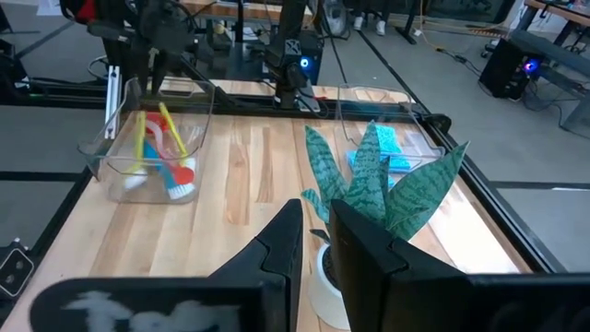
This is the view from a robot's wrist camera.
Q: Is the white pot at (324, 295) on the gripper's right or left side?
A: Right, judging by the image.
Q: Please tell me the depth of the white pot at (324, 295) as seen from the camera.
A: Close to 35.4 cm.
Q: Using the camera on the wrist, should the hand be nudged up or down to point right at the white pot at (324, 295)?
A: Go down to aim at the white pot at (324, 295).
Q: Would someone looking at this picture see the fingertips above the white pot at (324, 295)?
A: Yes.
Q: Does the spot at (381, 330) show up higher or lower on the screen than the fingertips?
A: The spot at (381, 330) is lower in the camera image.
